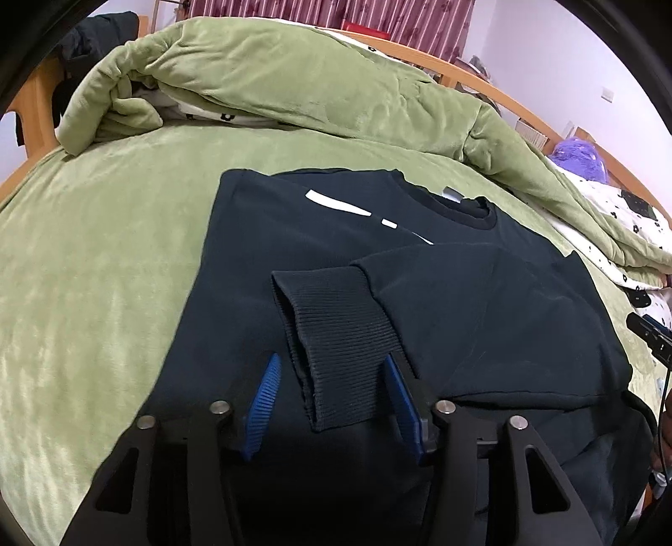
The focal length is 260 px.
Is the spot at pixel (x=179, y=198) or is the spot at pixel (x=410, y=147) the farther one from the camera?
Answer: spot at pixel (x=410, y=147)
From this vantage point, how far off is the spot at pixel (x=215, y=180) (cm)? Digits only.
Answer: 25.1
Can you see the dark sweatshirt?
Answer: yes
